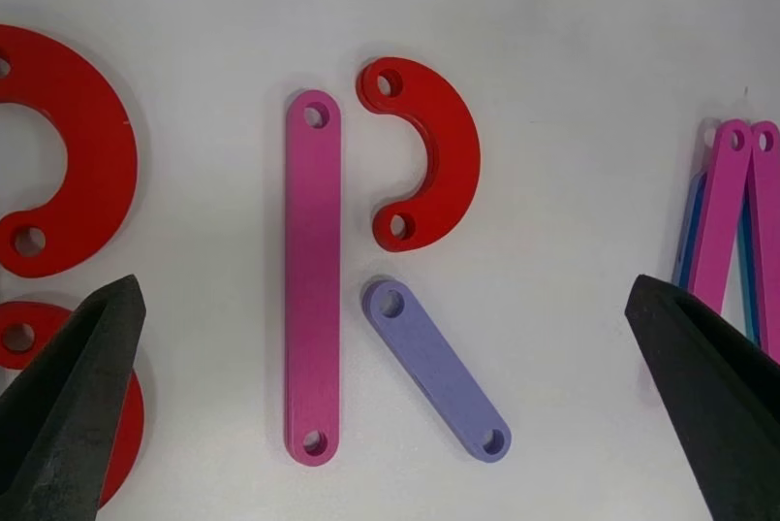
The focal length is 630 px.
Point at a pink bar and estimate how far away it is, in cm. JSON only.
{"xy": [311, 173], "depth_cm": 21.4}
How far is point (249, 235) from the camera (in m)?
0.21
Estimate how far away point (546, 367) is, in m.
0.26
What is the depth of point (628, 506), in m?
0.28
